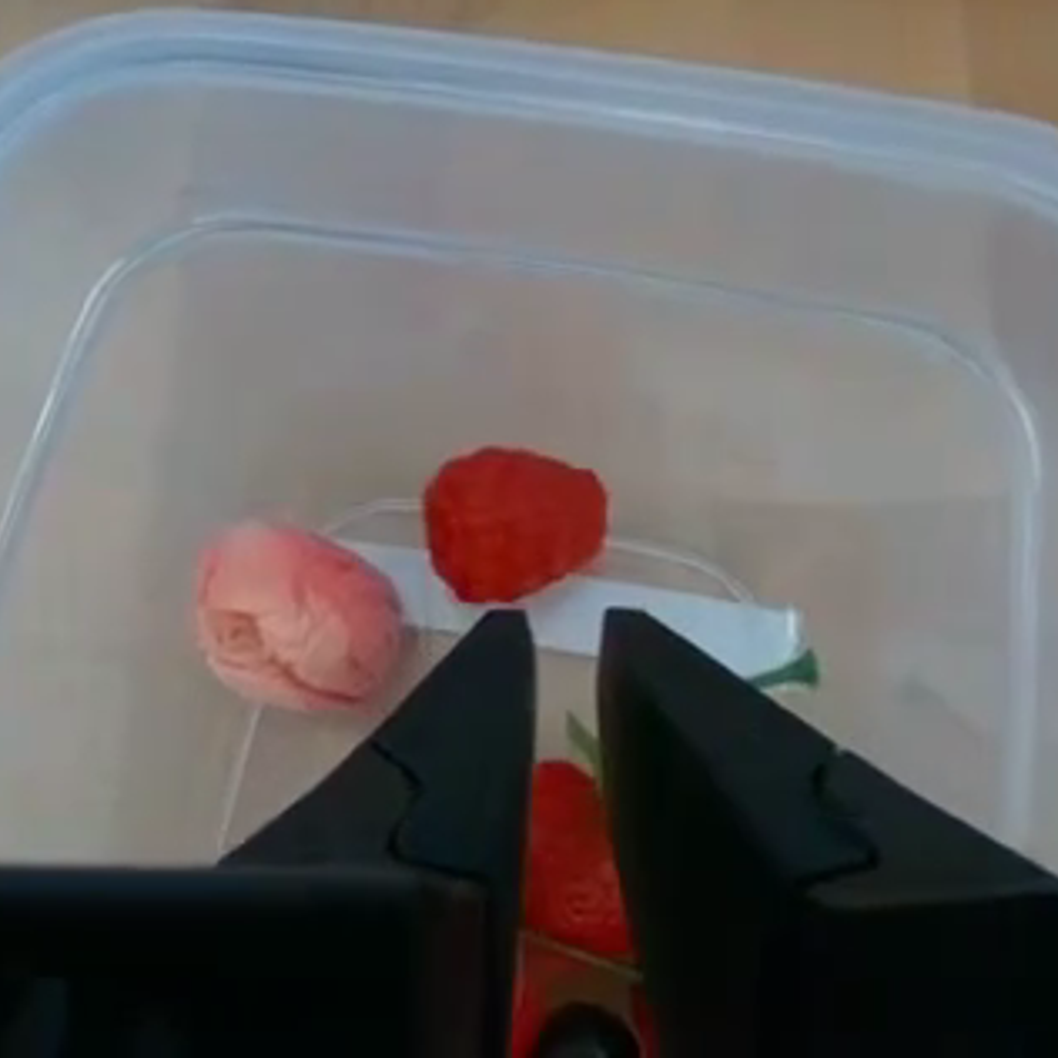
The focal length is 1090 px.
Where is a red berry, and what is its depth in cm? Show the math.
Position in the image: (513, 523)
Opposite edges: (423, 525), (607, 525)
Span in pixels = 607 - 423 = 184 px
True span ≈ 2.9 cm
Distance from the camera = focal length * true span / span in pixels = 1090 * 2.9 / 184 = 17.2 cm
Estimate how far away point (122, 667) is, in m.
0.177
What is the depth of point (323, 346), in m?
0.197
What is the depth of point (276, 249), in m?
0.204
